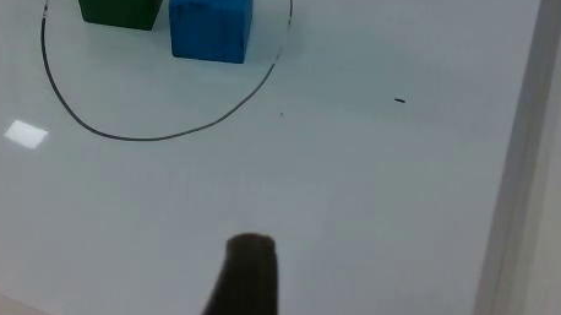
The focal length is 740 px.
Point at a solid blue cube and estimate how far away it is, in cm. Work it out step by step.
Pixel: (211, 1)
Edges: (169, 5), (252, 12)
Apparent size = sqrt((252 - 169)^2 + (12 - 5)^2) = 83 px
Physical size: about 5.3 cm
Depth = focal length * physical size / apparent size = 740 * 5.3 / 83 = 47.3 cm
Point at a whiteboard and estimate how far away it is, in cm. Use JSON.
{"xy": [380, 155], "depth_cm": 45.2}
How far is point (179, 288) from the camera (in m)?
0.398
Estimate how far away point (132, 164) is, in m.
0.451
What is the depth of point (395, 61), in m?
0.501
